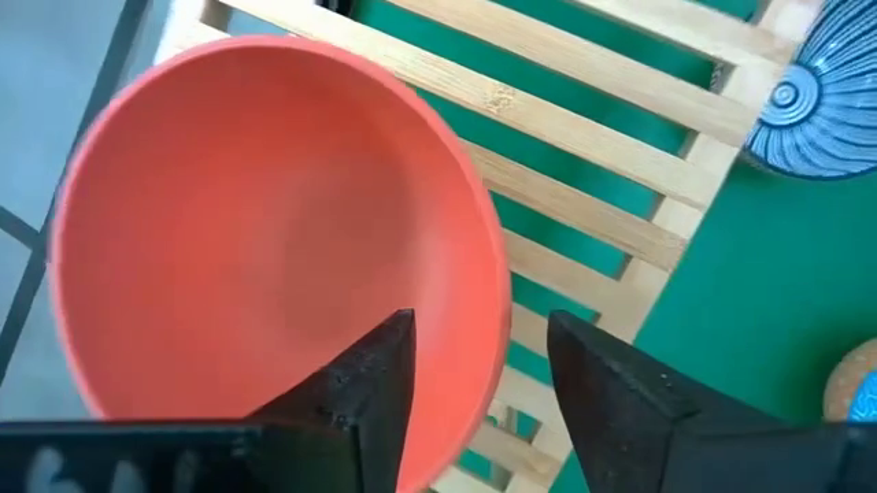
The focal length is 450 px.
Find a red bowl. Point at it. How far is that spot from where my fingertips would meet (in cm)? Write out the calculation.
Where the fingertips would meet: pixel (483, 328), depth: about 11.0 cm
Red bowl: pixel (261, 247), depth: about 17.8 cm
Ahead = object depth - fingertip depth = 17.8 - 11.0 = 6.8 cm
Right of the fingertips: about -8.3 cm
Down from the fingertips: about -2.1 cm
Total distance = sqrt(ahead^2 + right^2 + down^2) = sqrt(6.8^2 + (-8.3)^2 + (-2.1)^2) = 10.9 cm
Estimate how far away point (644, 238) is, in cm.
17.7
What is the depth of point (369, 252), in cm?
17.9
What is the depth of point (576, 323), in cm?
9.5
